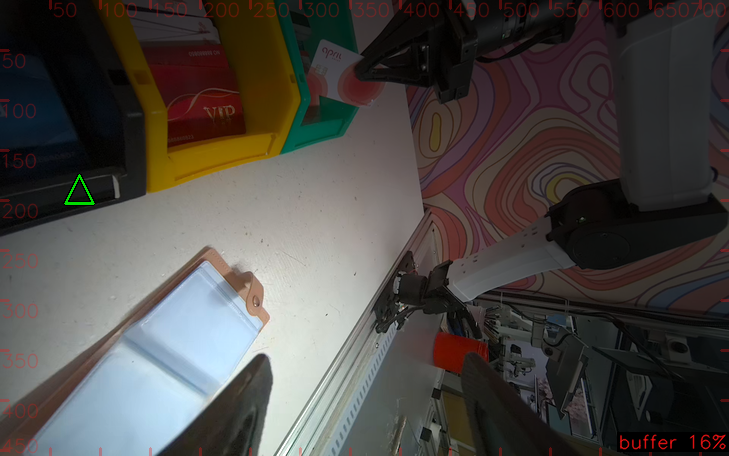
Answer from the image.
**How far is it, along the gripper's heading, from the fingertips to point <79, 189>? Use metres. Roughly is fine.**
around 0.08 m

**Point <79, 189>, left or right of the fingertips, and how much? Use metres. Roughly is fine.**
left by 0.16 m

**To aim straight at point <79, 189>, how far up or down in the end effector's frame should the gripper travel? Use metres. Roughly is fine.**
up by 0.04 m

